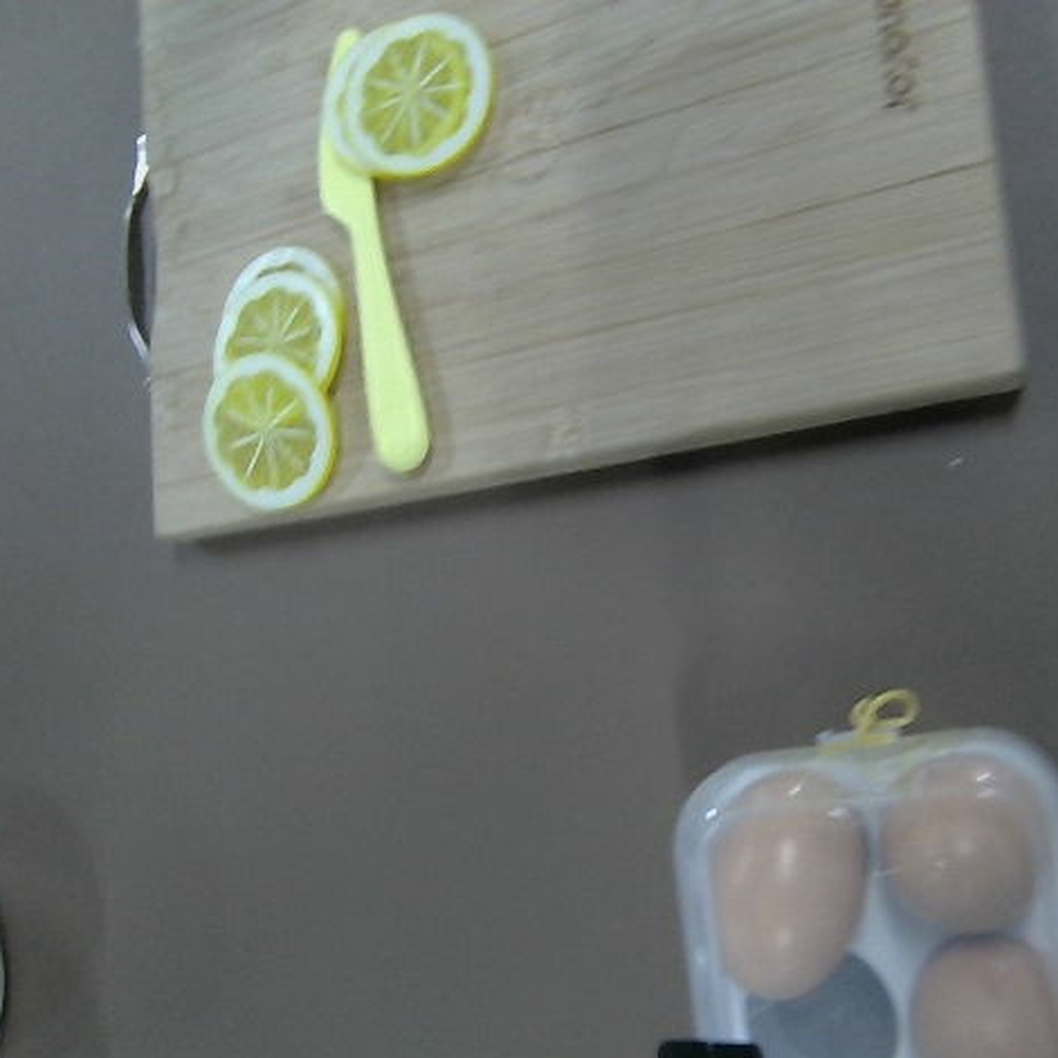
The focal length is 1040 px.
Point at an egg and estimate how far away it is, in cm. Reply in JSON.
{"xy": [789, 859], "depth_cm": 26.5}
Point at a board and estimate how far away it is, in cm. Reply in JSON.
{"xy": [715, 230], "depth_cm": 33.3}
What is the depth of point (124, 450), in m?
0.454
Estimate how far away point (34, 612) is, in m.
0.470
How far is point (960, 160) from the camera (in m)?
0.303
